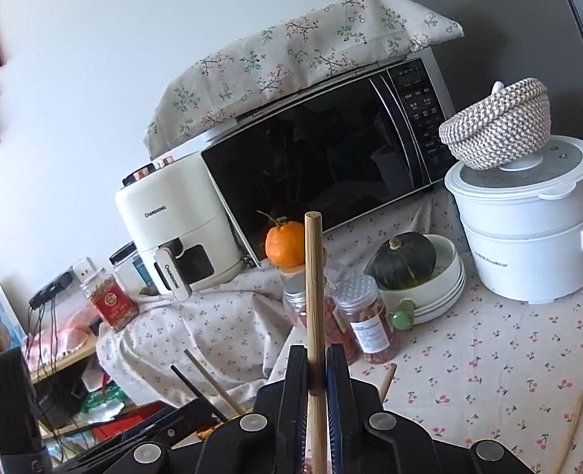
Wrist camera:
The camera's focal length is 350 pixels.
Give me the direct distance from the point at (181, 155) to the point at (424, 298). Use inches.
Best guess: 23.7 inches.

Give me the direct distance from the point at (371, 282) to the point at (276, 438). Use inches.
Best guess: 14.8 inches.

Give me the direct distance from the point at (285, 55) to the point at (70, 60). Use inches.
Best guess: 30.8 inches.

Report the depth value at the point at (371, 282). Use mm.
About 431 millimetres from the camera.

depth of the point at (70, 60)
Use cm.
Roughly 81.5 centimetres from the viewpoint.

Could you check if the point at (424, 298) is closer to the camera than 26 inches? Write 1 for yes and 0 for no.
1

